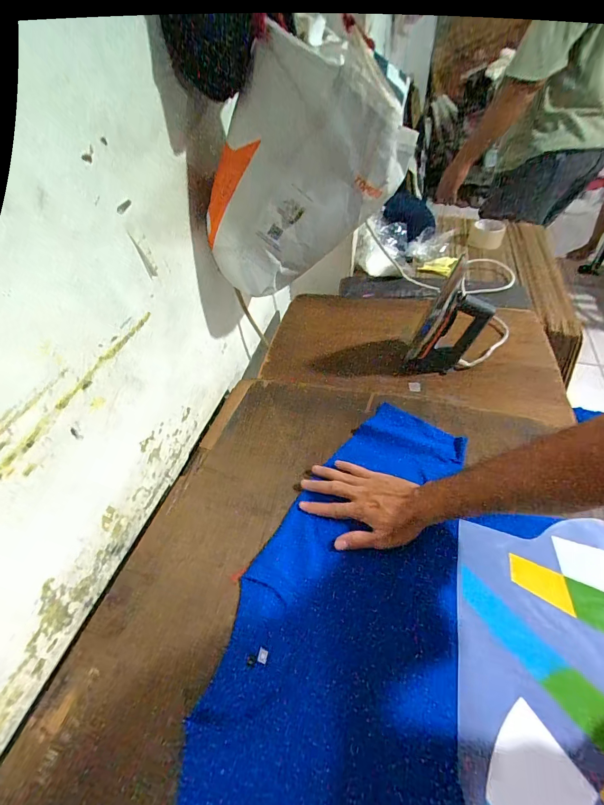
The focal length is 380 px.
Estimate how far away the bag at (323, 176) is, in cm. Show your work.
Edge pixels: (351, 34), (271, 295)
Real size ≈ 37.9 cm
Apparent size = √((351 - 271)² + (295 - 34)²) = 273 px
Depth = focal length · real size / apparent size = 380 · 37.9 / 273 = 52.8 cm
